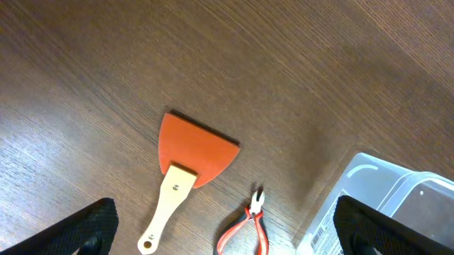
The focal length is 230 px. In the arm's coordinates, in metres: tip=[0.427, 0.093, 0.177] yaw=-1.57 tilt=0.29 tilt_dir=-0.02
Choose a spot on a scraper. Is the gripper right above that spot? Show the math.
Scraper: at (193, 157)
Going straight down, the gripper lands at: (225, 130)
Error right in the image ≈ -0.039 m
Error up in the image ≈ -0.032 m
Image right, in the arm's axes = (cos(yaw), sin(yaw)) = (cos(-1.57), sin(-1.57)) = (0.001, -1.000)
Image up, in the arm's axes = (-sin(yaw), cos(yaw)) = (1.000, 0.001)
Move = error right × image right + error up × image up = -0.039 × (0.001, -1.000) + (-0.032) × (1.000, 0.001) = (-0.032, 0.039) m
New position = tip + move = (0.427, 0.093) + (-0.032, 0.039) = (0.395, 0.132) m
Distance to move = √((-0.032)² + 0.039²) = 0.050 m
Lined up (within 0.02 m)? 0.050 ≥ 0.02, so no
